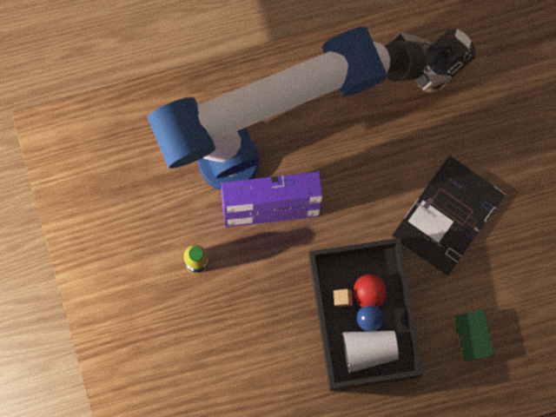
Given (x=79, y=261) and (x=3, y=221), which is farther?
(x=3, y=221)

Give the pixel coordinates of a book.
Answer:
(448, 215)

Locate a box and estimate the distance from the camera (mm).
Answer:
(271,199), 4780 mm

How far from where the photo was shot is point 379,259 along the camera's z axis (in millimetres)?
5033

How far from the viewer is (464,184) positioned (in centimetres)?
505.3

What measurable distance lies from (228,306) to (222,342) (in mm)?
81

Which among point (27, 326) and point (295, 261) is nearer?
point (295, 261)

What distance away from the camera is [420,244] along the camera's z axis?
5.030 metres

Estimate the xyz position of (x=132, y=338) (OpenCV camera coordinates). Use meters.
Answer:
(-0.317, 0.283, 5.000)

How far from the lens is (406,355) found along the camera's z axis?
4.998 meters

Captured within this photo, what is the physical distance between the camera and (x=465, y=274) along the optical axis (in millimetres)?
5033

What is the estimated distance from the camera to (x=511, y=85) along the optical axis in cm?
510.4

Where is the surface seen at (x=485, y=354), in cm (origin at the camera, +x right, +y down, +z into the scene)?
(45.0, 31.6, 497.6)

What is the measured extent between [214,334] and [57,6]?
4.227 feet

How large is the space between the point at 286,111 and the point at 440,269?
0.491 metres

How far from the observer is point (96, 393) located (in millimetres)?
4979

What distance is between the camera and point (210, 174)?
502.7cm

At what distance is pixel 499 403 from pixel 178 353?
0.708 metres
